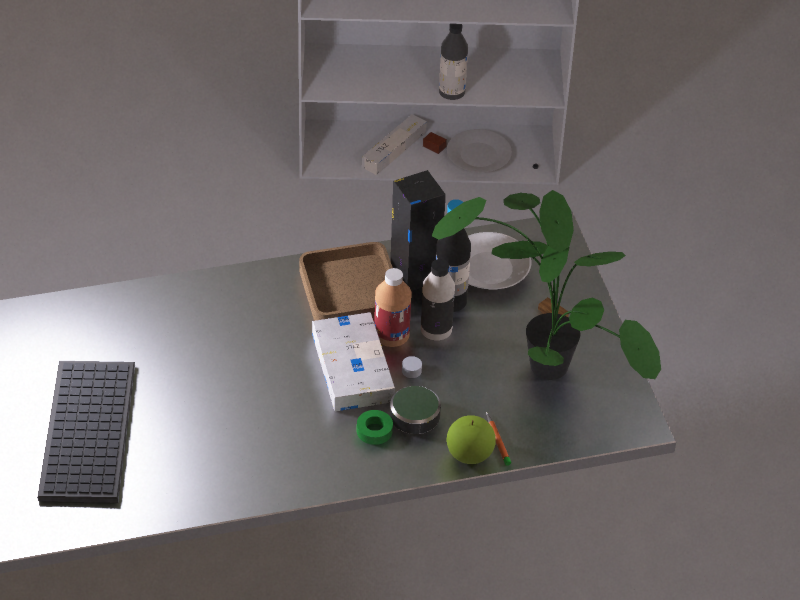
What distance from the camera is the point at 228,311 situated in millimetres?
3666

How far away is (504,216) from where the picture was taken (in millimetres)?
5002

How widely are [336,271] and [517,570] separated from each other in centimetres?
87.5

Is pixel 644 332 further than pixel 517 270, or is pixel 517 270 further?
pixel 517 270

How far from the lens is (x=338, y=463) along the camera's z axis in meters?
3.43

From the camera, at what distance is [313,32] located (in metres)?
5.03

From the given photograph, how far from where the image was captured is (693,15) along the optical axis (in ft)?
18.29

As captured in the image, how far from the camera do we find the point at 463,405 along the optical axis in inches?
138.85

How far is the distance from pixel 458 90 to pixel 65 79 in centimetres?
108.2

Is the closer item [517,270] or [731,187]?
[517,270]

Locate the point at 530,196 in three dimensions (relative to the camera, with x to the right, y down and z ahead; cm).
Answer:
(21.7, -17.2, 344.8)

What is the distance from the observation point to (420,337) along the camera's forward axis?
363.5 centimetres

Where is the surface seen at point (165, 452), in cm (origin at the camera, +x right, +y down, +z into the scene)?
(-38.8, 25.3, 343.5)

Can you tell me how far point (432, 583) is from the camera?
4231 mm

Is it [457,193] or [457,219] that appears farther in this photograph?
[457,193]

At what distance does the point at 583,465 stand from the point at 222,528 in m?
0.61

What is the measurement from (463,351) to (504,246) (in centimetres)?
25.3
